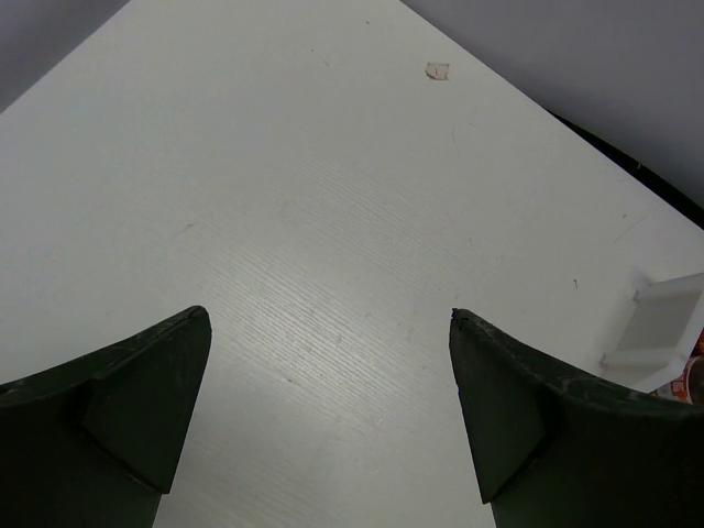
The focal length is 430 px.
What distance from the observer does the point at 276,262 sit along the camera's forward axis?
362 mm

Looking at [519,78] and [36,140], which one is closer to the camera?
[36,140]

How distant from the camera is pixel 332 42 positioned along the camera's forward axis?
1.415ft

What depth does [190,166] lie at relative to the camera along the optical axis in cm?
36.2

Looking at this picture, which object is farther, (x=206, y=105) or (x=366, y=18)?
(x=366, y=18)

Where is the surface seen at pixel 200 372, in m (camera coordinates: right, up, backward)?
(-0.047, -0.034, -0.141)

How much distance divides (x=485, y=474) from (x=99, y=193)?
13.45 inches

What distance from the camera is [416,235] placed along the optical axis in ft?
1.325

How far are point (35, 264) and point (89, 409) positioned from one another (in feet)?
0.968

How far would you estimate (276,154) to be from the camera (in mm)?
385

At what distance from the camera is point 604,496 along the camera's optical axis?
63 mm

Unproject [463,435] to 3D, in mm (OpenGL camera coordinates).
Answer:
(103, -144, -370)

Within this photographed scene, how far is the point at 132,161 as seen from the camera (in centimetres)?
35.0

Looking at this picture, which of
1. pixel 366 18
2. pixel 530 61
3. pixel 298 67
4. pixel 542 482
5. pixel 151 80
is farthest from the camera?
pixel 530 61

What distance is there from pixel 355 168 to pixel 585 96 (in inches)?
11.69

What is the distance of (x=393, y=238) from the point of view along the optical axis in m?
0.397

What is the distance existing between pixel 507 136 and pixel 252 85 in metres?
0.271

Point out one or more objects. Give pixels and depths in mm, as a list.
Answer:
- small paper scrap (437, 70): 459 mm
